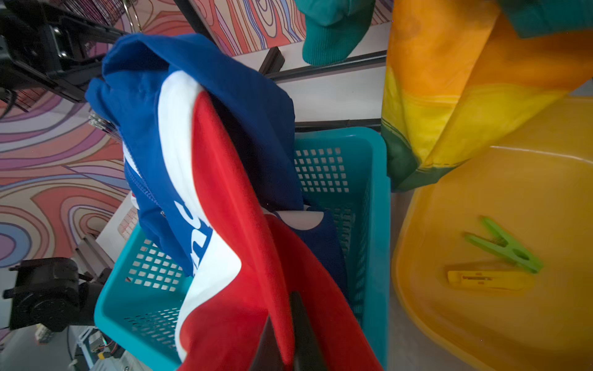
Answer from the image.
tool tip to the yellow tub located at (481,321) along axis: 61 mm
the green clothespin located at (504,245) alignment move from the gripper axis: right: 223 mm, down: 59 mm
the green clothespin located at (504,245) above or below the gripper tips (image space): above
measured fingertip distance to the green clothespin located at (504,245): 254 mm
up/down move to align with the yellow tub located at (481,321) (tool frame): down: 107 mm
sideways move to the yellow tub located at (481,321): right: 184 mm
